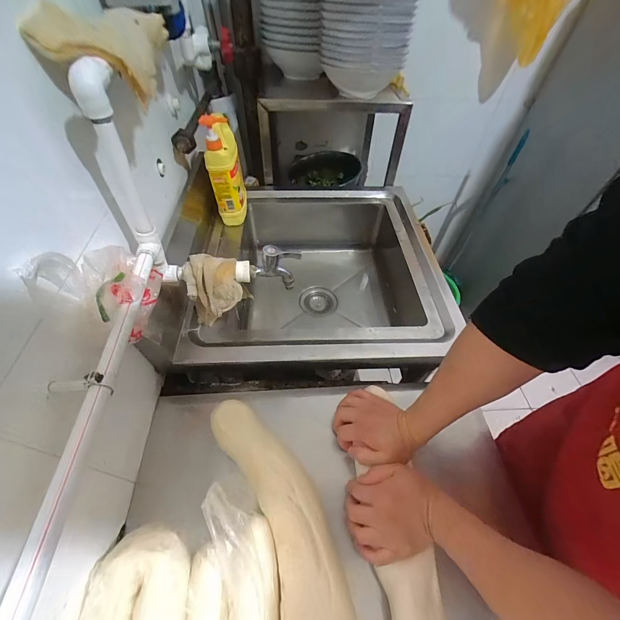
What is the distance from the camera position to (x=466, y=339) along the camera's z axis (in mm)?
359

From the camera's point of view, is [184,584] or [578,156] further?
[578,156]

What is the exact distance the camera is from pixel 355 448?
44.8 centimetres

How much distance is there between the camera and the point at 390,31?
1.973 feet

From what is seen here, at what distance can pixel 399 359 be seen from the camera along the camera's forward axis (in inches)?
21.02

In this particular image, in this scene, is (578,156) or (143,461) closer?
(143,461)

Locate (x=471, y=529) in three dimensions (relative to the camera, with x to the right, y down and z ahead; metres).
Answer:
(0.186, 0.253, 0.336)

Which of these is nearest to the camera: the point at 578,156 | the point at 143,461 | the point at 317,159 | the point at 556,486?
the point at 556,486

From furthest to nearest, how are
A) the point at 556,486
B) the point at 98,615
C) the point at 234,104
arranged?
1. the point at 234,104
2. the point at 556,486
3. the point at 98,615

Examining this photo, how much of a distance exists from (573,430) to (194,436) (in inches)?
24.03

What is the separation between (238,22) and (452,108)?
940mm

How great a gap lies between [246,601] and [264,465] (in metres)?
0.14

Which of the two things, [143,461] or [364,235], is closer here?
[143,461]

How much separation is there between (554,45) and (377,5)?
0.94 meters

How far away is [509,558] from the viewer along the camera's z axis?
28.4 cm

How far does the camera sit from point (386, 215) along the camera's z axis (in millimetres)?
908

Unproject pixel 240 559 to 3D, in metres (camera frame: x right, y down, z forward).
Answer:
(-0.087, 0.309, 0.362)

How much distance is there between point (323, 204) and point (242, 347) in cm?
54.3

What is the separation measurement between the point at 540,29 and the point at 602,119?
0.60m

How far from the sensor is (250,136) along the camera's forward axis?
3.898 feet

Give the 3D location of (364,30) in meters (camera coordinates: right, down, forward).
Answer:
(0.108, -0.551, 0.577)

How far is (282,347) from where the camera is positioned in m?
0.54

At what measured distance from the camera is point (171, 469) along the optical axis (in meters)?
0.53
